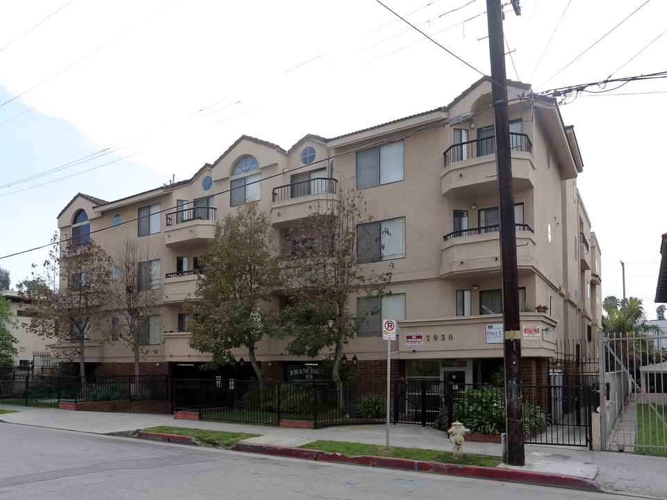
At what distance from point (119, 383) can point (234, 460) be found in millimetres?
14989

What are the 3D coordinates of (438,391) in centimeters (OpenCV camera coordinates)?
(299, 405, 1782)

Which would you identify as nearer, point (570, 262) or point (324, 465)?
point (324, 465)

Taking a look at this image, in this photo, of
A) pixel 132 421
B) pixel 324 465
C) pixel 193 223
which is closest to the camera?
pixel 324 465

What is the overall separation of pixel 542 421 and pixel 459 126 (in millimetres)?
10480

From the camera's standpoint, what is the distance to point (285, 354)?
24.6 metres

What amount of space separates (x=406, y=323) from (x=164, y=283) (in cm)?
1369

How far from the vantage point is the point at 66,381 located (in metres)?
27.5

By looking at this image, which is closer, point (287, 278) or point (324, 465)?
point (324, 465)

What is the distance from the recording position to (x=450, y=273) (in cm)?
2072

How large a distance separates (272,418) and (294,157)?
11.3 meters

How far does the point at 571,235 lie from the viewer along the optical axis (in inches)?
1149

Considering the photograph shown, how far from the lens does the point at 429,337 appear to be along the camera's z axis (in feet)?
65.8

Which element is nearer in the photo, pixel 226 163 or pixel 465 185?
pixel 465 185

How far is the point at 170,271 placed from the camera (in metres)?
30.2

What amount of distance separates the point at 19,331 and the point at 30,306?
2045 cm

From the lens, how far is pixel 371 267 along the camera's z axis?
23.0 metres

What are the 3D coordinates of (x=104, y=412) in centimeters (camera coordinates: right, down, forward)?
(-882, 627, 2368)

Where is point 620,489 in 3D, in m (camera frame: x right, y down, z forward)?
(4.77, 3.97, 10.40)

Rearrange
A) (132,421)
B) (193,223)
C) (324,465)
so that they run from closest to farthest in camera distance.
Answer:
(324,465) → (132,421) → (193,223)

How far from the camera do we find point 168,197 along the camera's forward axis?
30.9m

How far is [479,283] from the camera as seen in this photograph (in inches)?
845

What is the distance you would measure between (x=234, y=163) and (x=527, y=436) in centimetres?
1761
